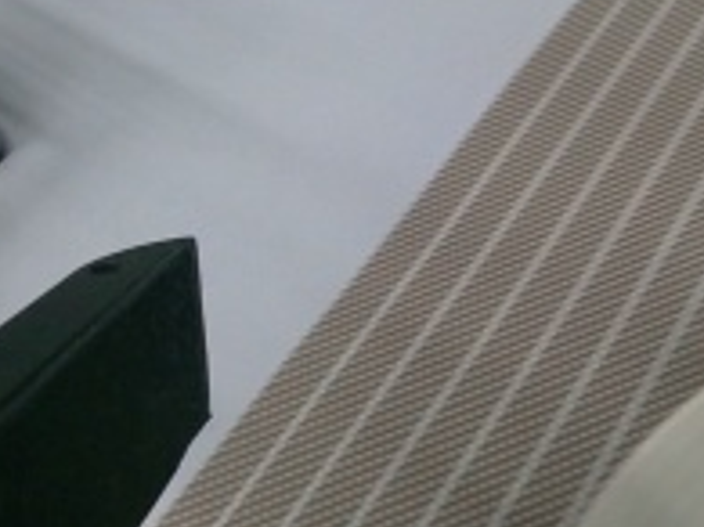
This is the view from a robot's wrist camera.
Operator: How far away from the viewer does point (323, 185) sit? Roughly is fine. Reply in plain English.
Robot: Point (323, 185) is at a depth of 0.22 metres.
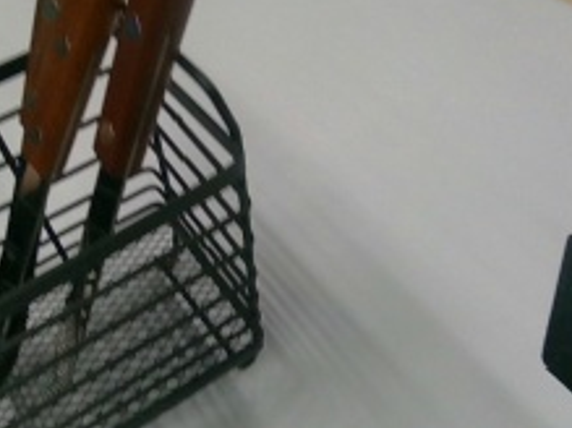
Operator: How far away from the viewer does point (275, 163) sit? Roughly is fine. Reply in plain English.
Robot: Point (275, 163) is at a depth of 0.31 metres.
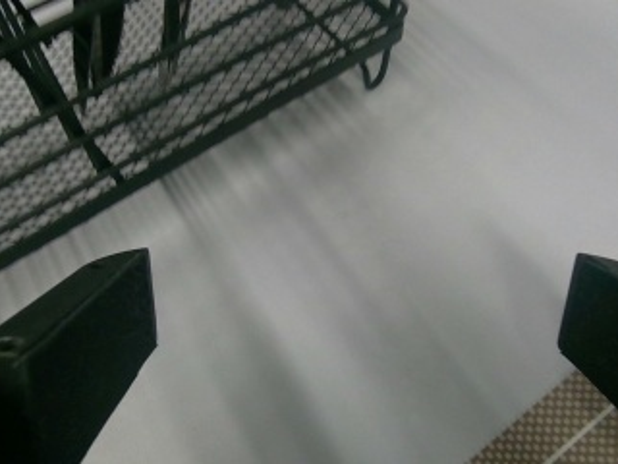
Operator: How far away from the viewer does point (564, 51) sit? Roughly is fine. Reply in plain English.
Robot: Point (564, 51) is at a depth of 0.17 metres.
